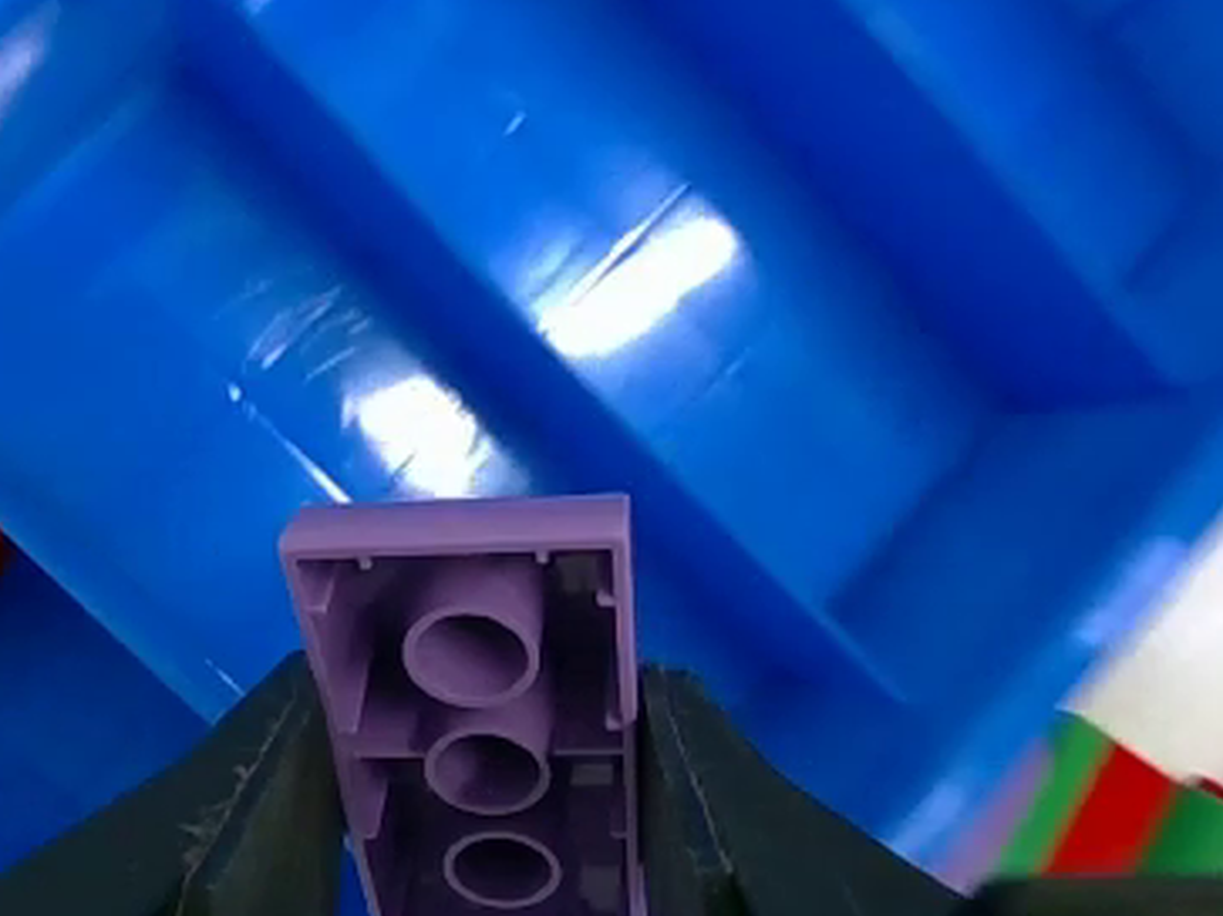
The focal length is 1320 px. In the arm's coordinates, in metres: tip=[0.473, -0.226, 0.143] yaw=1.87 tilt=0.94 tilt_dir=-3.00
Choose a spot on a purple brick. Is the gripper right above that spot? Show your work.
Purple brick: pixel (463, 621)
Going straight down, the gripper lands at: (495, 687)
Gap right in the picture ~ -0.006 m
Gap up in the picture ~ 0.008 m
Picture right, in the arm's axes = (cos(yaw), sin(yaw)) = (cos(1.87), sin(1.87)) = (-0.295, 0.956)
Picture up, in the arm's axes = (-sin(yaw), cos(yaw)) = (-0.956, -0.295)
Move = gap right * picture right + gap up * picture up = -0.006 * (-0.295, 0.956) + 0.008 * (-0.956, -0.295) = (-0.006, -0.008) m
Target = tip + move = (0.473, -0.226) + (-0.006, -0.008) = (0.467, -0.234) m
Length of the move = sqrt((-0.006)**2 + (-0.008)**2) = 0.010 m
Lined up (within 0.02 m)? 0.010 < 0.02, so yes
